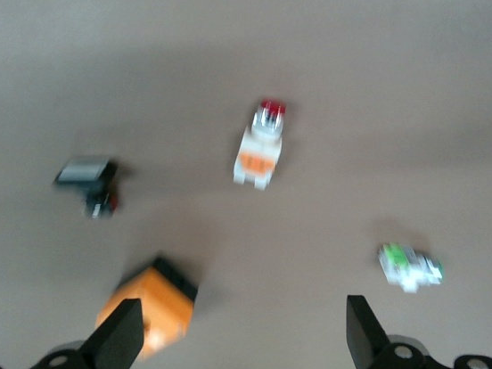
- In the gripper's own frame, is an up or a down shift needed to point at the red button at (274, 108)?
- up
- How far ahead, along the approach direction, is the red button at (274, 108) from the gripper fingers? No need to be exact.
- 16 cm
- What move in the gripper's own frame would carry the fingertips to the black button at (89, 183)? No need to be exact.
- 16 cm to the left, 4 cm up, 17 cm forward
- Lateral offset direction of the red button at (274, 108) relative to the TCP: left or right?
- right
